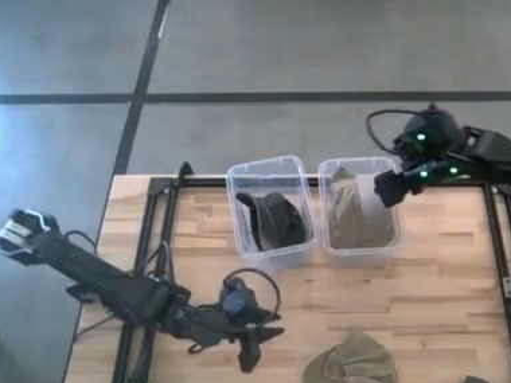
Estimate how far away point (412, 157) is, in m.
0.797
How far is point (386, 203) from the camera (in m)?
0.789
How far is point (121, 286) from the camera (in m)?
0.694
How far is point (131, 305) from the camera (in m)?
0.687
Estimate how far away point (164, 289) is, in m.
0.708
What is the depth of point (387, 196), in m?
0.781
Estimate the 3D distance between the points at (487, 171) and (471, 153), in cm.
3.8
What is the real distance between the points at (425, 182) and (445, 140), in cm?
9.8
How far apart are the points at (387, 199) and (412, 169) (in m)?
0.079
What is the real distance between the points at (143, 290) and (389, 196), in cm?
45.2
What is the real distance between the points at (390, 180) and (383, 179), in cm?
1.3
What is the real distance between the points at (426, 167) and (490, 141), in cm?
12.4
